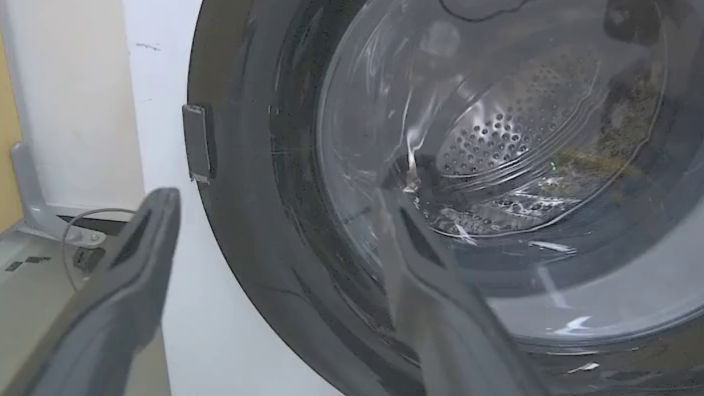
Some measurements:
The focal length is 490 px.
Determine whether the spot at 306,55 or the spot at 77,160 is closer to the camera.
spot at 306,55
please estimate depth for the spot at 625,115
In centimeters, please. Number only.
41.0
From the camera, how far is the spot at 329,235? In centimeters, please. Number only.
42.2
